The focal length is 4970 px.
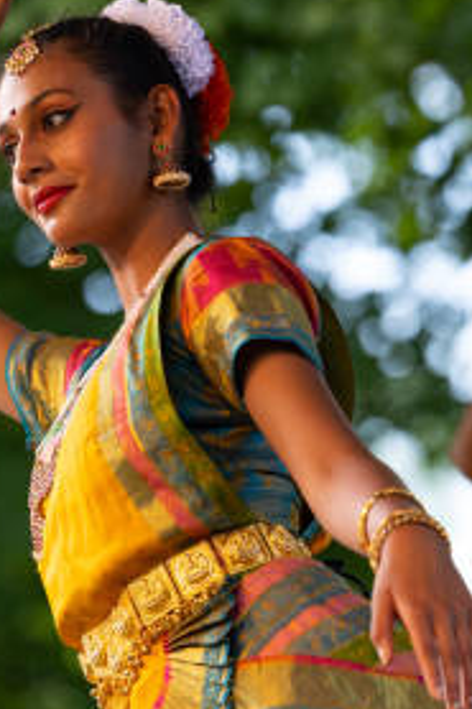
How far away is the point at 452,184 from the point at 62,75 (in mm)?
12118

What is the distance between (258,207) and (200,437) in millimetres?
12526

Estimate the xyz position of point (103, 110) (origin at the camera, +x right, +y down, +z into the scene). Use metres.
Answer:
(-0.14, -0.26, 5.35)

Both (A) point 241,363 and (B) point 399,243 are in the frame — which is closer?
(A) point 241,363

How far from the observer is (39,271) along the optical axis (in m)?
18.0

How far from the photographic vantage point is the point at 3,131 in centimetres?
545

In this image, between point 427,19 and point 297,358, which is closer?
point 297,358

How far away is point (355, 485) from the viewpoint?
4.35 m

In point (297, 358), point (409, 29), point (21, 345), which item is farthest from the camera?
point (409, 29)

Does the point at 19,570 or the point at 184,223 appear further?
the point at 19,570

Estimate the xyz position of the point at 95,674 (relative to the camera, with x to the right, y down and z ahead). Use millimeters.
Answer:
(-146, 332, 5151)

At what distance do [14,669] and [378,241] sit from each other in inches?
97.3

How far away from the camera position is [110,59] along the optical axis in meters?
5.42

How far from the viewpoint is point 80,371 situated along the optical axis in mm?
5476

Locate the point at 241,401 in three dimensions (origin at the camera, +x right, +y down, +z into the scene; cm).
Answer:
(0, 5, 485)

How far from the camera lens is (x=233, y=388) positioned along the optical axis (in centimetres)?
481

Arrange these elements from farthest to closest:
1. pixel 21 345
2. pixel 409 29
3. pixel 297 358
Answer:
pixel 409 29 > pixel 21 345 > pixel 297 358

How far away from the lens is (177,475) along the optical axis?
4.93 m

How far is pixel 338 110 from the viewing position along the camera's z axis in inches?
659

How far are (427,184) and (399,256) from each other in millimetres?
336

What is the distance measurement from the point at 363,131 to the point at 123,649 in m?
11.6

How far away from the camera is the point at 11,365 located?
5.70 m

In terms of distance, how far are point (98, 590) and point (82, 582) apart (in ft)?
0.06
